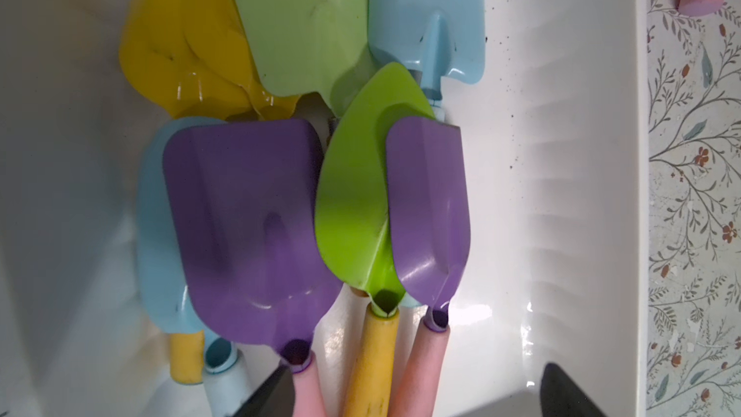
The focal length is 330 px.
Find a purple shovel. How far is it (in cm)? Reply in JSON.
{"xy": [240, 171], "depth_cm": 13.2}
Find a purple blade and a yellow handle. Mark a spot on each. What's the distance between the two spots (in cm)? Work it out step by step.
Purple blade: at (430, 228), depth: about 15.5 cm
Yellow handle: at (371, 377), depth: about 16.2 cm
Gap in the image plane: about 7.5 cm
Depth gap = 16.2 - 15.5 = 0.7 cm
Distance = sqrt(gap in the image plane^2 + depth gap^2) = sqrt(7.5^2 + 0.7^2) = 7.5 cm
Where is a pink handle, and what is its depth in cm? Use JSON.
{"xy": [414, 400], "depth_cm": 17.4}
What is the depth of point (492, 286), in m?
0.218
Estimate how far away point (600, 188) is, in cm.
17.7
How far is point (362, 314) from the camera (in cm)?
19.4
